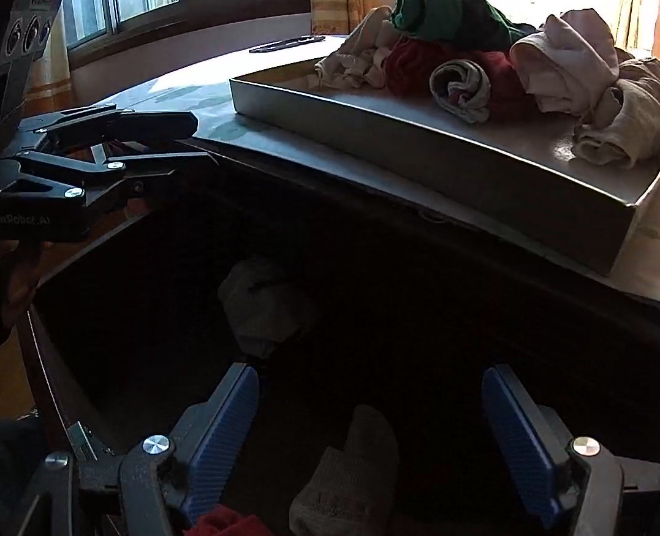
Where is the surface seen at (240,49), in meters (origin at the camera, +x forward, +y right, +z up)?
(1.235, -0.357, 0.823)

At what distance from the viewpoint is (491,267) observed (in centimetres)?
13.0

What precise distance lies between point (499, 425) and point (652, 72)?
295 millimetres

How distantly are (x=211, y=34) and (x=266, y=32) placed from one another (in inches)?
9.91

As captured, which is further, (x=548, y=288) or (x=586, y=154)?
(x=586, y=154)

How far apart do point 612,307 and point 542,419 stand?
2.32 inches

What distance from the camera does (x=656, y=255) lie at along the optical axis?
111 millimetres

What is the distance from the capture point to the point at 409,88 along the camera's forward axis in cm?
28.5

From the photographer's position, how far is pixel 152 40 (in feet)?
4.283

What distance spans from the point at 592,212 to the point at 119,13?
85.46 inches

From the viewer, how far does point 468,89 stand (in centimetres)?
22.1

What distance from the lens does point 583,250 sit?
11.2 centimetres

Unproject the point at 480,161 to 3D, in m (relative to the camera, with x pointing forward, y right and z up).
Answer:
(0.132, 0.057, 0.041)

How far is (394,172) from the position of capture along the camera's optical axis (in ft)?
0.570

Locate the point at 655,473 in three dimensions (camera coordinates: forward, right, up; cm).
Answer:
(5.4, 7.6, -5.0)

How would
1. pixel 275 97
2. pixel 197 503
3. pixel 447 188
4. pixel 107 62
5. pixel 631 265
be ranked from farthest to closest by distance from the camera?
pixel 107 62
pixel 275 97
pixel 447 188
pixel 631 265
pixel 197 503

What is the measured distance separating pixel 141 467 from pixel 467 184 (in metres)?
0.146

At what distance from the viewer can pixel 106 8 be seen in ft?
4.382

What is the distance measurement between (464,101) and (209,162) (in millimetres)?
171

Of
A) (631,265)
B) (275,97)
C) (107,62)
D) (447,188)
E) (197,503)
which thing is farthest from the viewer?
(107,62)

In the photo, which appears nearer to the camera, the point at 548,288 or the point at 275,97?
the point at 548,288

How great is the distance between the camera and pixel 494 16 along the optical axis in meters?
0.242
